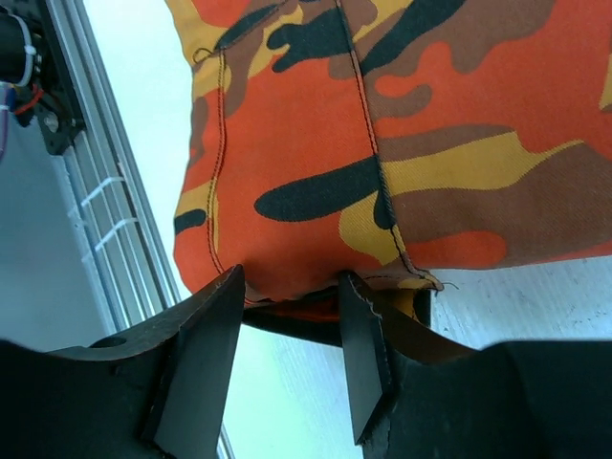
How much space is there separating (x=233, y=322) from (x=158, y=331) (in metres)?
0.046

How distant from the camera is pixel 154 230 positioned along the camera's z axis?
317 millimetres

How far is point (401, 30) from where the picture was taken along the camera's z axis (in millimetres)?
146

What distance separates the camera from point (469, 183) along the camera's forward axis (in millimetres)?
122

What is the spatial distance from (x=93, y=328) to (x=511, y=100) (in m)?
0.431

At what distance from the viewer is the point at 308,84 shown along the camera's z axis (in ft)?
0.534

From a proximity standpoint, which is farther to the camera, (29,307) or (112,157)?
(29,307)

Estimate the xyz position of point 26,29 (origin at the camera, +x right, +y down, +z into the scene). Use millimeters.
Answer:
(-268, -197, 356)

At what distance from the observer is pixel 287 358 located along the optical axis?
0.813ft

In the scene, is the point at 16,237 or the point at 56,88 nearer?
the point at 56,88

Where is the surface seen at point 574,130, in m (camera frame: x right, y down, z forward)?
(0.079, -0.031, 0.109)

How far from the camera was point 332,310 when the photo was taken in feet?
0.520

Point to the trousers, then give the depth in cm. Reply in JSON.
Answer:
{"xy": [382, 124], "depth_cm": 13.7}

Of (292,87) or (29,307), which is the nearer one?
(292,87)

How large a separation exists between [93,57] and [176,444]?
37.4 cm

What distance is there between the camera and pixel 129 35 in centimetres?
30.1

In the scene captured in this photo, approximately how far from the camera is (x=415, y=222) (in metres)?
0.128
